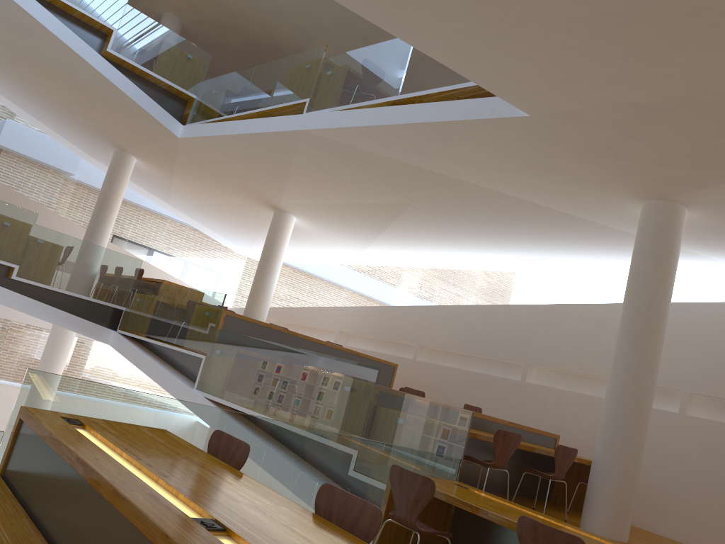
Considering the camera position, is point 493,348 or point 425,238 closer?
point 493,348

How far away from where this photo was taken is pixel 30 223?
8711mm

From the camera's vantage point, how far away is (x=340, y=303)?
42.0 ft

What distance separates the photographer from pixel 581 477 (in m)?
7.38

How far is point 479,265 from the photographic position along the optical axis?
1039 centimetres

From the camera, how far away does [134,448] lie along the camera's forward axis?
2724mm

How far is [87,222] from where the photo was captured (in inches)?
538

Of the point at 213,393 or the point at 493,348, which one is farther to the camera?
the point at 493,348

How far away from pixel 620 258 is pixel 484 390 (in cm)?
274

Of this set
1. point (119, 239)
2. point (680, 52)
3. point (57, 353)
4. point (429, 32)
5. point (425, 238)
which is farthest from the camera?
point (119, 239)

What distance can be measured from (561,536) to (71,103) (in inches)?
425

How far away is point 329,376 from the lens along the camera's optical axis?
615 cm

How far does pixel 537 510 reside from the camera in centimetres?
632

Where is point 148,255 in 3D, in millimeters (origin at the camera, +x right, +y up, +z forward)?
(-4970, 386, 14569)

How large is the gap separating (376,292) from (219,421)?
847 centimetres

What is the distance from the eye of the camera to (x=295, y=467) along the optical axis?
4.00 metres

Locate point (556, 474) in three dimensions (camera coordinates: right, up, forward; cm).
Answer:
(184, -192, 595)

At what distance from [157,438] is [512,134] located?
423 cm

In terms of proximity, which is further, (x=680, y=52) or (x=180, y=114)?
(x=180, y=114)

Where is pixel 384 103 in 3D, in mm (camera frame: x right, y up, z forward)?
(238, 1855, 6928)

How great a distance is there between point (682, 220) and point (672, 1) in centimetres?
327

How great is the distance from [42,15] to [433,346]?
7576 mm

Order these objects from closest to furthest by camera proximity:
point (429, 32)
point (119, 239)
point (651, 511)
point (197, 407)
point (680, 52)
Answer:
1. point (197, 407)
2. point (680, 52)
3. point (429, 32)
4. point (651, 511)
5. point (119, 239)
